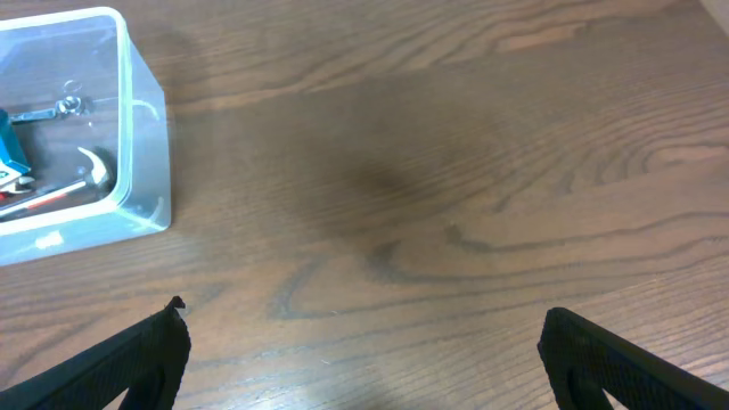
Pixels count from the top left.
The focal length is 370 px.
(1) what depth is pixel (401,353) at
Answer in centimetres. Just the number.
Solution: 31.5
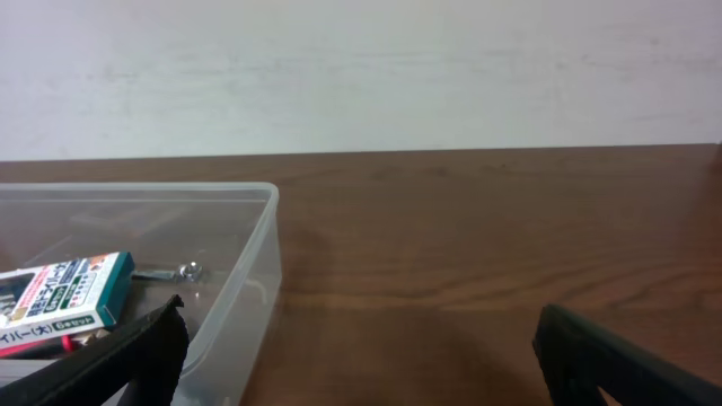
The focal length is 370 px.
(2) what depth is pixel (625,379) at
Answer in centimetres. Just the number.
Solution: 6.5
